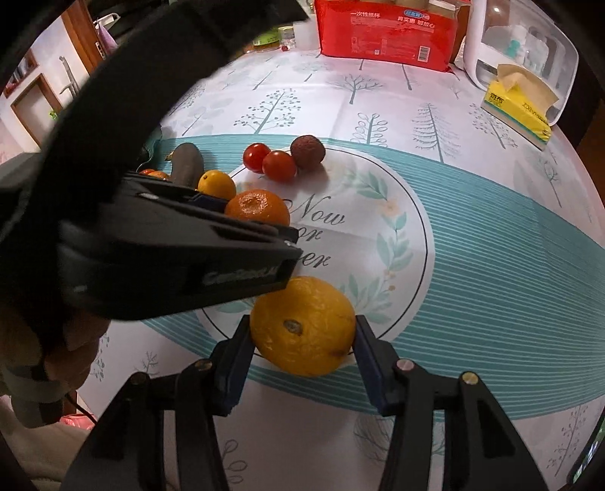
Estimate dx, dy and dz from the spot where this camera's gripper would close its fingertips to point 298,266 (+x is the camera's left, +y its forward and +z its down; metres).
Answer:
(0.005, 0.033, -0.032)

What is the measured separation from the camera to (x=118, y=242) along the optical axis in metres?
0.029

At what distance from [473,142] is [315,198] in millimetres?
223

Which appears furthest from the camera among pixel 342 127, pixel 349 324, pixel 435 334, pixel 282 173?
pixel 342 127

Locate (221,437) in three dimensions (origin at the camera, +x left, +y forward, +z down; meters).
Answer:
(0.056, 0.117, 0.122)

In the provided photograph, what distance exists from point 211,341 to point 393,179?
0.645 ft

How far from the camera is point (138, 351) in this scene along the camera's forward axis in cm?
14.8

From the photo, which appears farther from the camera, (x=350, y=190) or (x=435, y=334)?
(x=350, y=190)

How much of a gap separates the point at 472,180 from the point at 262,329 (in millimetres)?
234

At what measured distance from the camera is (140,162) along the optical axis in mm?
214

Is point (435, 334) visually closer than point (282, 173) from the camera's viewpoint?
Yes

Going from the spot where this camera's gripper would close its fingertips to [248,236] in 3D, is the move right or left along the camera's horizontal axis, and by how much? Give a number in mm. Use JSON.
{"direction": "left", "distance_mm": 19}

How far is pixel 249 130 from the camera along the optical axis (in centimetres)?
24.0

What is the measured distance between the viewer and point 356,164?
197 millimetres

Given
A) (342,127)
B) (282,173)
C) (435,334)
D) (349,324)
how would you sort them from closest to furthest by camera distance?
1. (349,324)
2. (435,334)
3. (282,173)
4. (342,127)

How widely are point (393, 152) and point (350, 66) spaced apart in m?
0.277

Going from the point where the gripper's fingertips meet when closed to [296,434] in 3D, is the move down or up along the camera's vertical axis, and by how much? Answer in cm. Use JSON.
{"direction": "down", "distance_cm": 7.4}

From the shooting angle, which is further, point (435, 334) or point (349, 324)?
point (435, 334)

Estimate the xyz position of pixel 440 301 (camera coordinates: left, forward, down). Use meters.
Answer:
(-0.095, 0.139, 0.029)

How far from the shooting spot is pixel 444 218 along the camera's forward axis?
165 mm

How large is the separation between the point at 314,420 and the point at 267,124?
0.968 ft

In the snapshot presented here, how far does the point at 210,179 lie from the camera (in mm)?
163

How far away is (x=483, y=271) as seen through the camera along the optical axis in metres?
0.142

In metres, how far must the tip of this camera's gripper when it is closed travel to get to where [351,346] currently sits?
0.032

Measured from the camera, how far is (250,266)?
6.3 centimetres

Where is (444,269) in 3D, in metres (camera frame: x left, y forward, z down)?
(-0.104, 0.148, 0.007)

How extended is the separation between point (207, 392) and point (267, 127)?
0.267 metres
